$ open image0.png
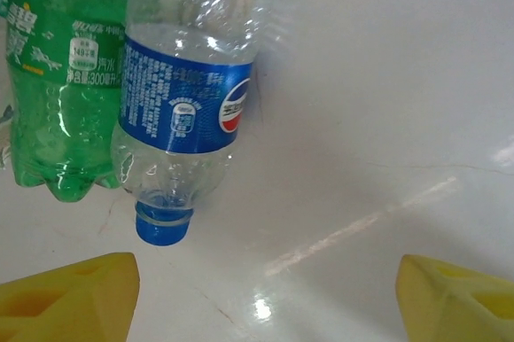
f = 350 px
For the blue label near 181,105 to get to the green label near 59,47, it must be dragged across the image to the left.
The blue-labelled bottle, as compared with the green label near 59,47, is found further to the right in the image.
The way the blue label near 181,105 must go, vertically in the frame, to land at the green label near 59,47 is up.
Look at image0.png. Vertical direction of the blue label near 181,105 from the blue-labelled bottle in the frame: down
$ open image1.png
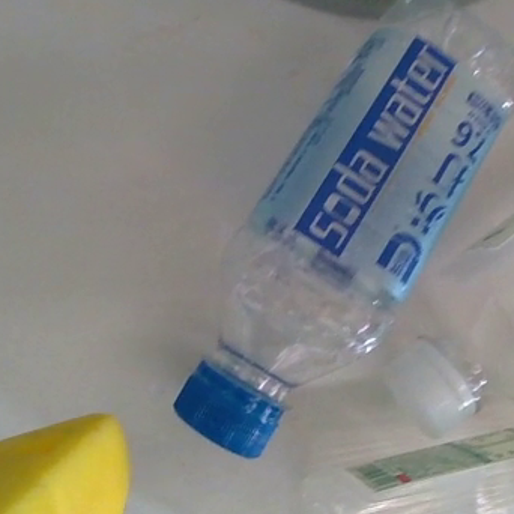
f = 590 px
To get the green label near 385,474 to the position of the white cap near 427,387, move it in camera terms 0.014 m right, 0.026 m up and 0.007 m forward.
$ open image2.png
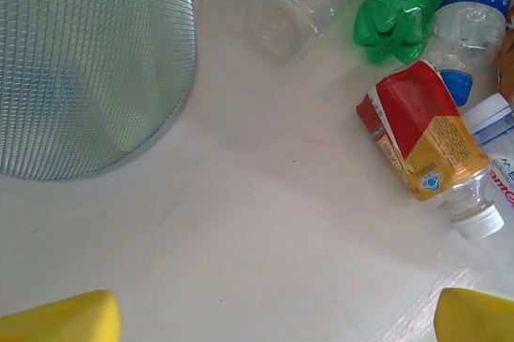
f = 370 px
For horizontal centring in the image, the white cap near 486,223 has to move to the left.
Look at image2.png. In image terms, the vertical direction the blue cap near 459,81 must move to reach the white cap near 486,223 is down.
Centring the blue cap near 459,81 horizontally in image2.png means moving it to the left.
